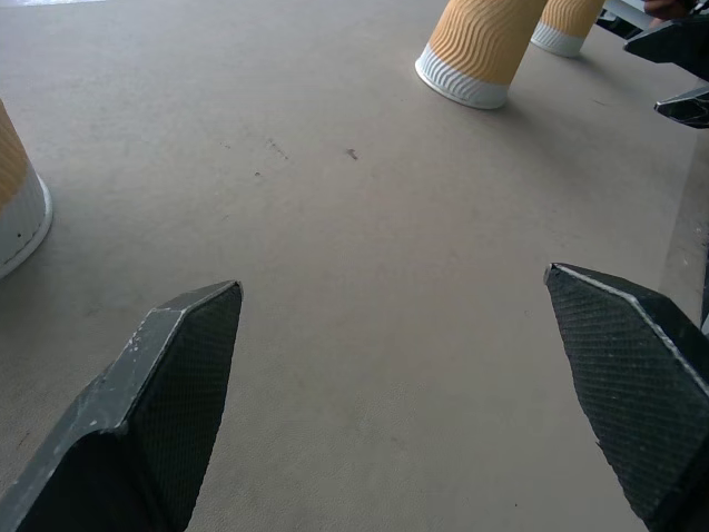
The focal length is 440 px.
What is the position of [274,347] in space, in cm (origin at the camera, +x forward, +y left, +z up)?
(13.6, 2.5, -2.6)

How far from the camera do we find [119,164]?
0.558ft

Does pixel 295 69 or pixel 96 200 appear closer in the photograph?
pixel 96 200

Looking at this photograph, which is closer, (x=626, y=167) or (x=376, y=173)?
(x=376, y=173)

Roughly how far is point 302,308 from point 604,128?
1.071ft

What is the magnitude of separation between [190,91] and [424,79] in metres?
0.17

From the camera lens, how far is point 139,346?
0.07 meters

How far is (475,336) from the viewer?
164mm

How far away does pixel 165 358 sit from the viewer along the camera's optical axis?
65 mm

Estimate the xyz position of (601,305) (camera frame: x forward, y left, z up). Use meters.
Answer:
(0.079, -0.045, -0.007)

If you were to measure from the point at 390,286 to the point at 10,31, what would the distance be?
0.713 feet

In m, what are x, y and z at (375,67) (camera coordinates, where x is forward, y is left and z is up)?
(0.301, -0.015, 0.138)

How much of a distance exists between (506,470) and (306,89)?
218mm

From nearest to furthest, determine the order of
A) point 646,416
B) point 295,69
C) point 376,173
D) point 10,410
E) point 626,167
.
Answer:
point 646,416 → point 10,410 → point 376,173 → point 295,69 → point 626,167

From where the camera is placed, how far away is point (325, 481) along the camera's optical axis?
11.5cm

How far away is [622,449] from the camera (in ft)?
0.24

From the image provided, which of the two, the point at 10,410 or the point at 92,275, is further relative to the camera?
the point at 92,275

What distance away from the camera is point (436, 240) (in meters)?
0.20

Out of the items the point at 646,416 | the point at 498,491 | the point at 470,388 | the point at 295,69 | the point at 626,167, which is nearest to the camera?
the point at 646,416

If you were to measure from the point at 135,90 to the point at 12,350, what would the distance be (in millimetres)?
138

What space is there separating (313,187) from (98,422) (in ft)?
0.49

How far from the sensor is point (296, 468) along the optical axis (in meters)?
0.11

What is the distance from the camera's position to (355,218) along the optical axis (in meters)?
0.19
